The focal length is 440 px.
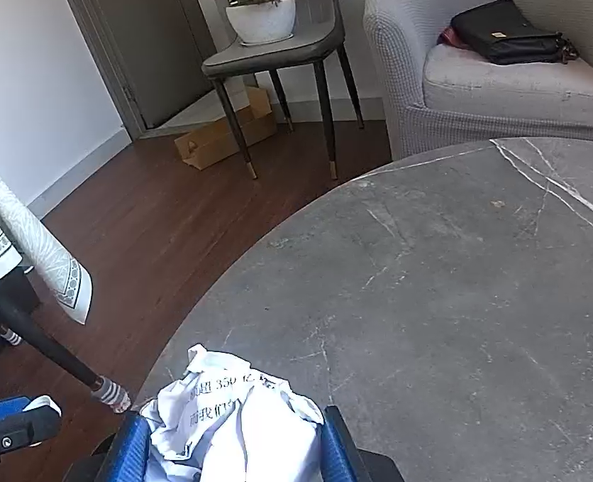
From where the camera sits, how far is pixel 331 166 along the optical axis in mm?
1343

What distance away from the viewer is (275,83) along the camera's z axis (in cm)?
163.6

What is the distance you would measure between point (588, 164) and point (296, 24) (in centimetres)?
132.6

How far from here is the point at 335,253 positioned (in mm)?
242

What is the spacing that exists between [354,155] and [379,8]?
2.153 ft

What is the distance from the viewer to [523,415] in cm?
14.1

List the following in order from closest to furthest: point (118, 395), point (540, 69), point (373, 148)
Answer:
point (118, 395) → point (540, 69) → point (373, 148)

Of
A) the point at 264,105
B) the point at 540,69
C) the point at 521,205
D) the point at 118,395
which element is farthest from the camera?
the point at 264,105

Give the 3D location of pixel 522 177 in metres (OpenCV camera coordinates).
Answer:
(0.153, -0.047, 0.265)

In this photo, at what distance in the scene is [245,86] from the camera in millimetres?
1796

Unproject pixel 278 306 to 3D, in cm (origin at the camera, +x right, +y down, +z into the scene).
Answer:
(-0.9, 3.3, 21.7)

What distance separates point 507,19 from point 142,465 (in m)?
1.338

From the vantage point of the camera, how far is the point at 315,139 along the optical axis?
5.369 ft

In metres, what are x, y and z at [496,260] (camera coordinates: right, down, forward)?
(0.104, 0.007, 0.210)

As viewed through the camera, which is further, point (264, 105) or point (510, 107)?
point (264, 105)

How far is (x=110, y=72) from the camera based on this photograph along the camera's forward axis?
204.9 cm

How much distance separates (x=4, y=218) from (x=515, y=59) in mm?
1118

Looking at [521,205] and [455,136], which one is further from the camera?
[455,136]

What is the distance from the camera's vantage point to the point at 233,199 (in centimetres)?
141.2

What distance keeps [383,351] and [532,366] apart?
66 mm

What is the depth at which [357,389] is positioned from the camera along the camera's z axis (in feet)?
0.552

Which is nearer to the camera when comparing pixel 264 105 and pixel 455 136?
pixel 455 136

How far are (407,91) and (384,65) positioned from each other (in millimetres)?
77
